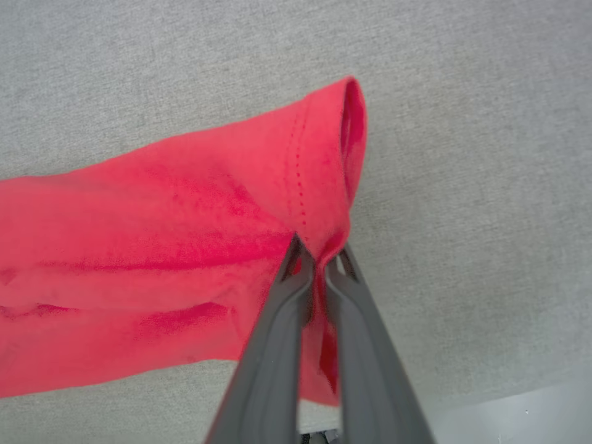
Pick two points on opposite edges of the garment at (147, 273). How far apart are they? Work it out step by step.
Real size ≈ 13.6 cm
Edge pixels: (116, 158), (173, 365)
Size in pixels = √((173 − 116)² + (365 − 158)²) = 215 px
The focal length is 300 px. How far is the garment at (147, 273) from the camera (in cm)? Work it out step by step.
Distance = focal length × real size ÷ size in pixels = 300 × 13.6 ÷ 215 = 19.0 cm
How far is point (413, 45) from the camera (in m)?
0.181
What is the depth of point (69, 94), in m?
0.199
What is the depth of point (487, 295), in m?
0.175
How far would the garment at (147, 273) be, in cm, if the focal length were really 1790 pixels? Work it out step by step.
Distance = focal length × real size ÷ size in pixels = 1790 × 13.6 ÷ 215 = 113.2 cm
